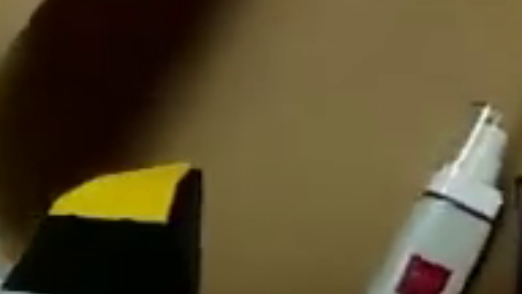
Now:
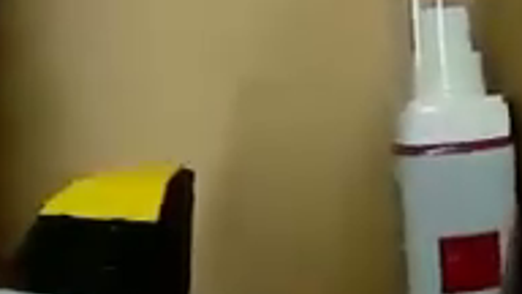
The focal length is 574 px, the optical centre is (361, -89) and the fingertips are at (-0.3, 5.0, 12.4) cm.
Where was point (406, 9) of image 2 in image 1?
[475, 115]
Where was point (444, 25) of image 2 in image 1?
[490, 137]
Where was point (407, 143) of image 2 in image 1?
[431, 190]
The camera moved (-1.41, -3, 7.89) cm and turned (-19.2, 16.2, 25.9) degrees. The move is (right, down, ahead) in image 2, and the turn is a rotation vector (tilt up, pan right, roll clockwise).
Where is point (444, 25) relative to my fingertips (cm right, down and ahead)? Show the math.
In image 1: (490, 137)
Lens distortion: too large to triangulate
Estimated depth ≈ 14.1 cm
Right of the camera = (x − centre x) × depth ÷ focal length = (444 − 361) × 14.1 ÷ 574 = 2.0 cm
Down from the camera = (y − centre y) × depth ÷ focal length = (25 − (-89)) × 14.1 ÷ 574 = 2.8 cm
Offset = (right, down, depth) − fingertips = (2.0, 2.8, 14.1) − (-0.3, 5.0, 12.4) = (2.3, -2.2, 1.7) cm
Between the fingers? no
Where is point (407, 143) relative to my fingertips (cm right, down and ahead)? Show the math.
In image 1: (431, 190)
Lens distortion: large, but it has little effect on this depth
Without the rotation = (431, 190) rotated by (19.2, -16.2, -25.9) degrees = (336, -36)
Parallax in y = -36 − 143 = -179 px
Pixels from centre = -36 − (-89) = 53 px
Depth = (focal length × move down − pixels from centre × move ahead) ÷ parallax = (574 × (-3) − 53 × 7.89) ÷ (-179) = (-1722 − 418.17) ÷ (-179) = -2140.17 ÷ (-179) = 12.0 cm
Right of the camera ≈ 1.0 cm
Down from the camera ≈ 5.2 cm
Offset = (right, down, depth) − fingertips = (1.0, 5.2, 12.0) − (-0.3, 5.0, 12.4) = (1.3, 0.2, -0.4) cm
Between the fingers? yes
